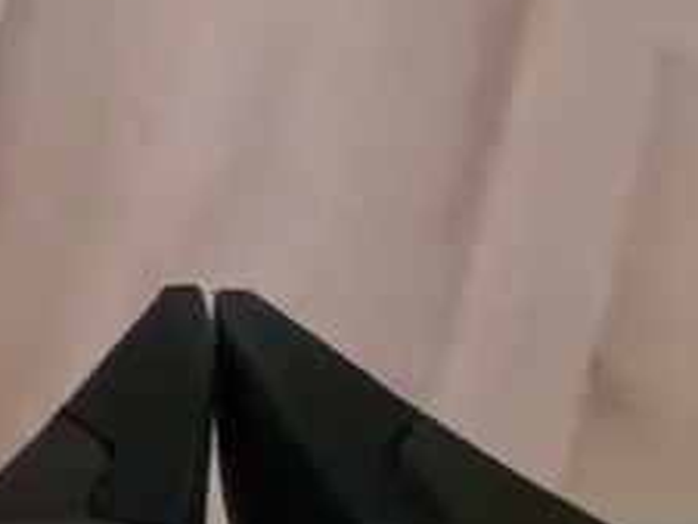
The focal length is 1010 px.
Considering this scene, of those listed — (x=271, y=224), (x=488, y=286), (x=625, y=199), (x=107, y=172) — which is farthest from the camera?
(x=625, y=199)

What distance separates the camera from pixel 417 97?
28.5 centimetres

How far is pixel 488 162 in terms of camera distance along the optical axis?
0.296m

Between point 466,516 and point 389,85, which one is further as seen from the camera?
point 389,85

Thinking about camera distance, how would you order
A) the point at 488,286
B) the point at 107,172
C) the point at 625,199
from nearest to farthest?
the point at 107,172 < the point at 488,286 < the point at 625,199

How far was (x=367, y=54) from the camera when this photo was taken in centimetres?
27.8

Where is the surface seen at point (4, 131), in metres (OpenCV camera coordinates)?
(-0.081, -0.030, 0.227)

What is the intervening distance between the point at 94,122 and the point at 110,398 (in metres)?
0.174

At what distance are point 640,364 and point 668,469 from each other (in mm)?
31

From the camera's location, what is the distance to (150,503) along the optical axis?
6.2 cm

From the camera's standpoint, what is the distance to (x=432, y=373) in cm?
28.2

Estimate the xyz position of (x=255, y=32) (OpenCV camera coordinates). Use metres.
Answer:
(-0.025, -0.060, 0.262)

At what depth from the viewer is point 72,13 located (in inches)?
9.33

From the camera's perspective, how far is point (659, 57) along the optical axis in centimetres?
32.9

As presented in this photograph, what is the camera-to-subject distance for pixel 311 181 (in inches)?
10.54

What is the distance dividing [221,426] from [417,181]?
0.198 meters

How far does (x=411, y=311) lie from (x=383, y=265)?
1.5 centimetres

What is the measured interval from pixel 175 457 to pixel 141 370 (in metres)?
0.015

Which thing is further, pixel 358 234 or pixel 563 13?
pixel 563 13

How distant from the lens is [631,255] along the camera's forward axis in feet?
1.044

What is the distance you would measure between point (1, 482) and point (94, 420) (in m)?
0.010

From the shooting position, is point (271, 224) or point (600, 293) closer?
point (271, 224)

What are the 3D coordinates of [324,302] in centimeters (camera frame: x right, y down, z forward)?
(-0.8, 1.0, 26.7)
